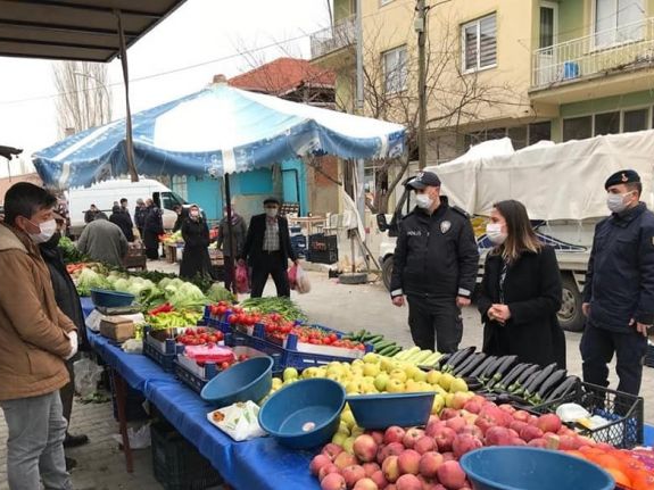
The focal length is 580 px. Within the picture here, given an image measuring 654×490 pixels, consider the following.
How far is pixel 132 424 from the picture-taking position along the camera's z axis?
16.8 ft

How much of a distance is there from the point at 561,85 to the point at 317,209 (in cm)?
1402

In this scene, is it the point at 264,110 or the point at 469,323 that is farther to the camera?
the point at 469,323

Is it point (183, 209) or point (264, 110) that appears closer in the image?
point (264, 110)

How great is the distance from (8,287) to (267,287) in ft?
32.6

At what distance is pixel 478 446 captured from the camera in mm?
2049

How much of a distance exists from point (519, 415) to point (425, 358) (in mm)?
968

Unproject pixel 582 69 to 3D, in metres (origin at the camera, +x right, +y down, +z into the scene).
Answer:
(6.42, -4.39, 14.56)

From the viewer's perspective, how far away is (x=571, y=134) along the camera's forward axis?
1575 cm

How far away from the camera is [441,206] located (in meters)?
4.84

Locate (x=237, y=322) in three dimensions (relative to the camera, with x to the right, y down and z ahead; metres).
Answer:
(-0.63, 0.54, 4.08)

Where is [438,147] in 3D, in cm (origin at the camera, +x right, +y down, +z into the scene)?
(351, -308, 1830)

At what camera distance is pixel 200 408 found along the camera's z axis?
10.1 feet

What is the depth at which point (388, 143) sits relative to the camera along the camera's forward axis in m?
6.01

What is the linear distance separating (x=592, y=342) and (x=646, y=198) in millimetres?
4423

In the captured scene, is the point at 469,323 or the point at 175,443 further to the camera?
the point at 469,323

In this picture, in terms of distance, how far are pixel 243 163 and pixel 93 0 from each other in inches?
71.2

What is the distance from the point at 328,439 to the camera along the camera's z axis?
2422 millimetres

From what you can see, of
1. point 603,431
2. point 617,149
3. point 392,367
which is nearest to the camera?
point 603,431

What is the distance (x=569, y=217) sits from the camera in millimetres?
8318

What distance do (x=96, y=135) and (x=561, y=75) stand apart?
12.7 m

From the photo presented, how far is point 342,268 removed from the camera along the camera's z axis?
1383 centimetres

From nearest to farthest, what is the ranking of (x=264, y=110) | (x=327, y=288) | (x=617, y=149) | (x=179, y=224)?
(x=264, y=110) → (x=617, y=149) → (x=327, y=288) → (x=179, y=224)
